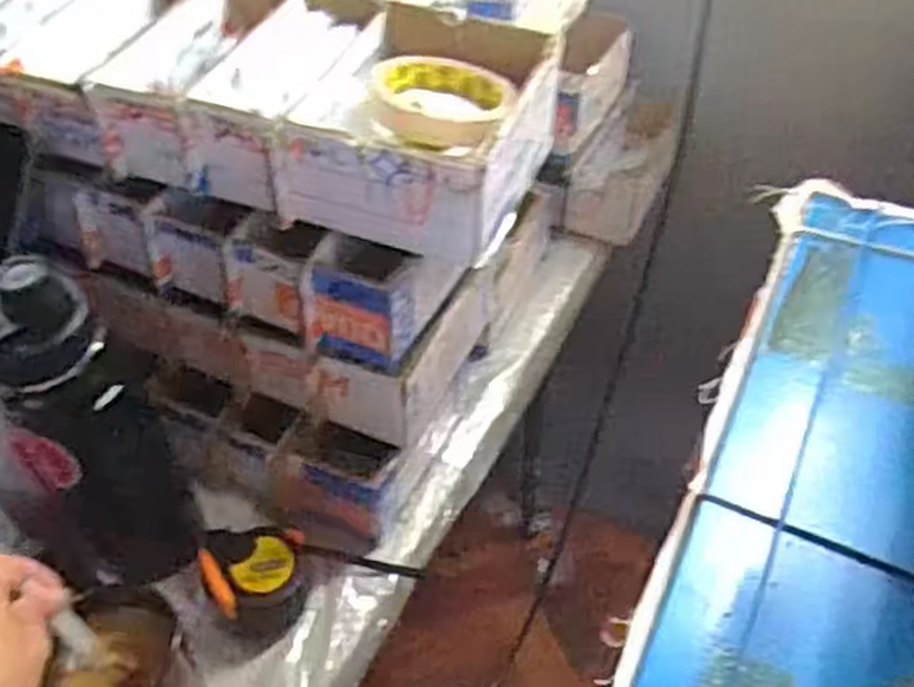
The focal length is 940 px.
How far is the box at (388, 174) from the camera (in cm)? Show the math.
Opposite edges: (284, 118), (536, 176)
True size ≈ 16.6 cm
Apparent size = sqrt((536 - 284)^2 + (176 - 118)^2) = 259 px
Distance from the camera = focal length * true size / apparent size = 940 * 16.6 / 259 = 60.2 cm
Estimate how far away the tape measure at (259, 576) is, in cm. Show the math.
Opposite edges: (256, 526), (256, 639)
True size ≈ 7.9 cm
Apparent size = 639 - 526 = 113 px
Distance from the camera = focal length * true size / apparent size = 940 * 7.9 / 113 = 65.7 cm
